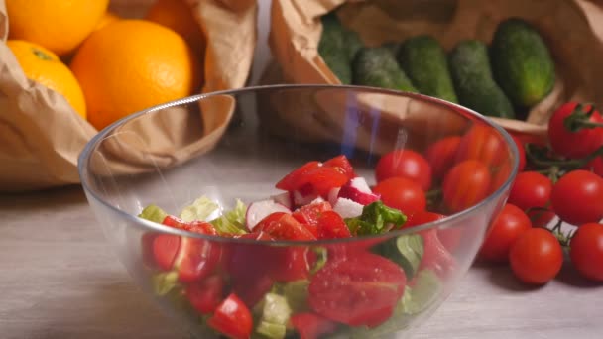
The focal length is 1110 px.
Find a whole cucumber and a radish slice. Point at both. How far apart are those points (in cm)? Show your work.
Whole cucumber: at (522, 62), depth ≈ 79.0 cm
Radish slice: at (262, 212), depth ≈ 58.6 cm
Gap across the image ≈ 20.3 cm
Depth gap = 79.0 − 58.6 = 20.4 cm
Straight-line distance = √(gap across the image² + depth gap²) = √(20.3² + 20.4²) = 28.8 cm
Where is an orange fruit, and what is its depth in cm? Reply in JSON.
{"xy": [133, 69], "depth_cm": 71.0}
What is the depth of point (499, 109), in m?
0.780
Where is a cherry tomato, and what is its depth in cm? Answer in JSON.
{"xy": [357, 289], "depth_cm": 48.9}
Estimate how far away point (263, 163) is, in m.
0.662
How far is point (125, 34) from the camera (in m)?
0.723
